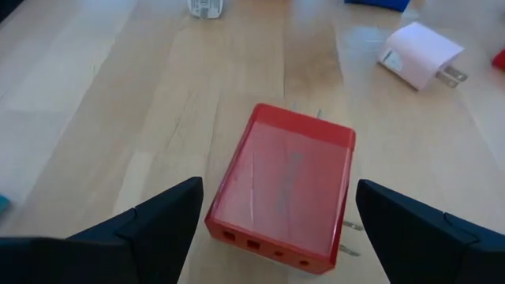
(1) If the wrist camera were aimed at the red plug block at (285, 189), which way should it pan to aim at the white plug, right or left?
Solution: Right.
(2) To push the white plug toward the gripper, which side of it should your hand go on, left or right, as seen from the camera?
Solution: Right.
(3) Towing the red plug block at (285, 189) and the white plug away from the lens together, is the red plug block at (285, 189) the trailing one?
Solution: Yes.
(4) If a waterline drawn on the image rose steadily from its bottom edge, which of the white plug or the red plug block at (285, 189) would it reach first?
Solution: The red plug block.
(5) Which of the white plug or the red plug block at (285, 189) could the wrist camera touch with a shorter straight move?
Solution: The red plug block.
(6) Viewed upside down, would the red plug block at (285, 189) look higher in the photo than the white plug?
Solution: Yes.
